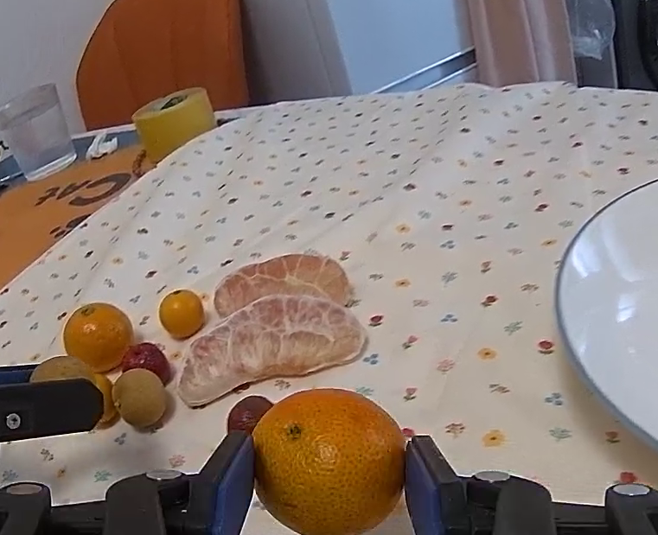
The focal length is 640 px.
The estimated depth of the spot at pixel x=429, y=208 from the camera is 38.8 cm.
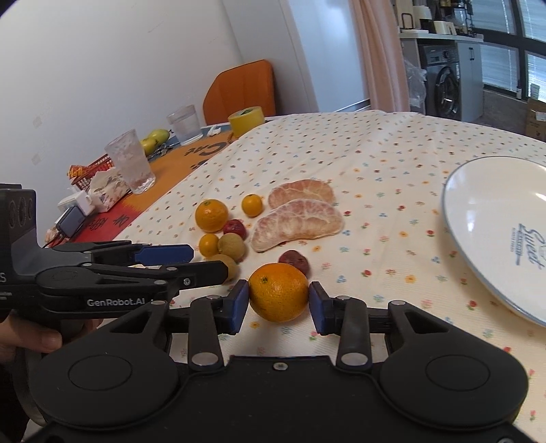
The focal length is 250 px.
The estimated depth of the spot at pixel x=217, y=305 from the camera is 9.9 cm.
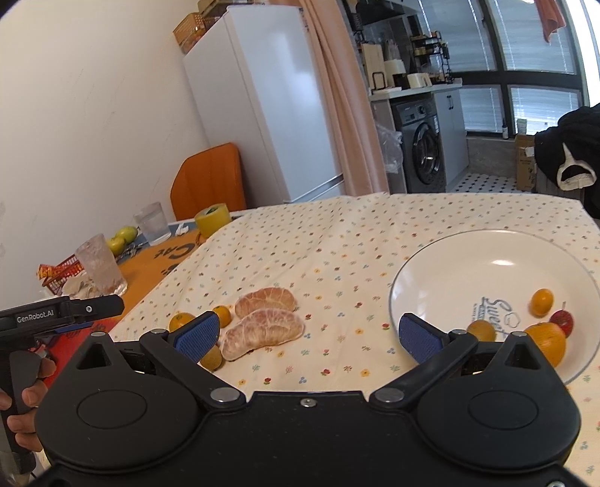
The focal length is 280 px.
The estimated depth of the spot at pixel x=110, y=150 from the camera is 99.9 cm.
